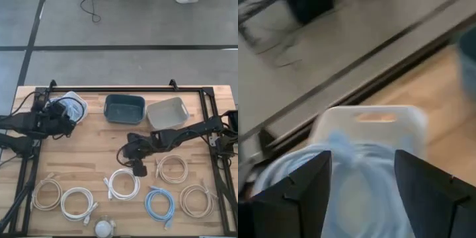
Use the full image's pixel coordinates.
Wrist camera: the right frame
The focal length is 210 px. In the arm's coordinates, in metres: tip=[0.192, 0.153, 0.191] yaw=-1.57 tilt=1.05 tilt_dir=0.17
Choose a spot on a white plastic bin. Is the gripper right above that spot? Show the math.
White plastic bin: pixel (372, 129)
Where the gripper would land: (394, 229)
Offset right in the image ~ -0.010 m
Offset up in the image ~ 0.124 m
Image right, in the arm's axes = (cos(yaw), sin(yaw)) = (cos(-1.57), sin(-1.57)) = (0.001, -1.000)
Image up, in the arm's axes = (-sin(yaw), cos(yaw)) = (1.000, 0.001)
Move = offset right * image right + offset up * image up = -0.010 * (0.001, -1.000) + 0.124 * (1.000, 0.001) = (0.124, 0.010) m
New position = tip + move = (0.192, 0.153) + (0.124, 0.010) = (0.316, 0.163) m
Distance to move = sqrt(0.124**2 + 0.010**2) = 0.124 m
Lined up (within 0.02 m)? 0.124 >= 0.02, so no
